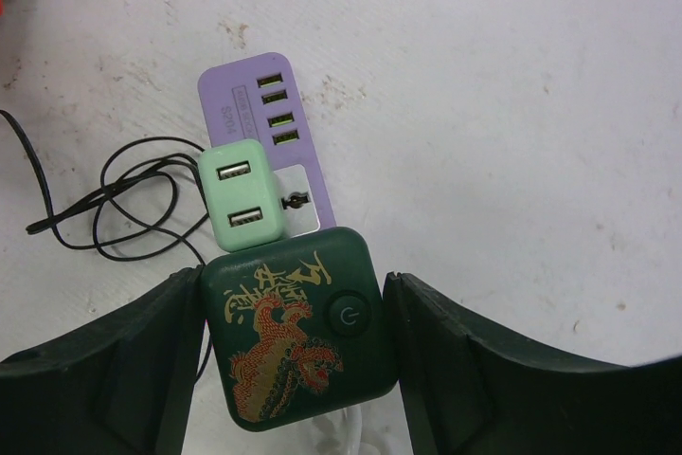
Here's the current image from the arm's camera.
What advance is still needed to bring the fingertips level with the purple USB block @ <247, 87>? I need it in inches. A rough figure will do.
4 inches more.
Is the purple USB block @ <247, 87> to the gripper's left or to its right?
I'd say left.
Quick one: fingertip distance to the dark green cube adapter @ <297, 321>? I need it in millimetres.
That's about 24 millimetres.
